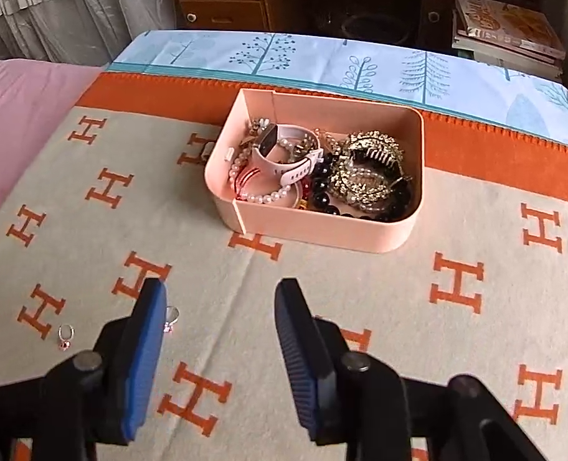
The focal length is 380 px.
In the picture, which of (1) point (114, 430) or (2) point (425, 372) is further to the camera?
(2) point (425, 372)

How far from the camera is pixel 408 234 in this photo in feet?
1.002

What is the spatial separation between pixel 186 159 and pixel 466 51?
2.216 feet

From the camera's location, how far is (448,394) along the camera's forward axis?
76 millimetres

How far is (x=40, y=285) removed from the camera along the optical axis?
316 millimetres

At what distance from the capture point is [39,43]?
1.323 m

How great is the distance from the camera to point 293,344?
97 mm

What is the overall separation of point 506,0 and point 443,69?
26.29 inches

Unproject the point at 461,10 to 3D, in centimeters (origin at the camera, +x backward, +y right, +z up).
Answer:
(-66.5, 41.0, 45.6)

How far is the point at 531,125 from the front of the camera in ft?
1.182

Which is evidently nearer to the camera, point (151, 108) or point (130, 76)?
point (151, 108)

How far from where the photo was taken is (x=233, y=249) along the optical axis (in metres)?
0.321

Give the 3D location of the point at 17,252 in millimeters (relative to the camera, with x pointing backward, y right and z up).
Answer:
(-337, -283, -32)

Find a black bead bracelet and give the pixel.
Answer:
(322,200)

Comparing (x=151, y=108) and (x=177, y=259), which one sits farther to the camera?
(x=151, y=108)

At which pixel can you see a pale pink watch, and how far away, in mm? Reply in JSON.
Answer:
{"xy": [290, 150], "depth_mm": 362}

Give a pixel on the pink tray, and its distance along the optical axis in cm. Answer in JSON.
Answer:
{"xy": [343, 228], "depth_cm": 28.4}

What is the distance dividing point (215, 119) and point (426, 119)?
233 mm

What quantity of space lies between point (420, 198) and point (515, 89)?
26.9 centimetres

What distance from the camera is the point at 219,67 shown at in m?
0.459

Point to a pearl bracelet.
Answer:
(265, 197)
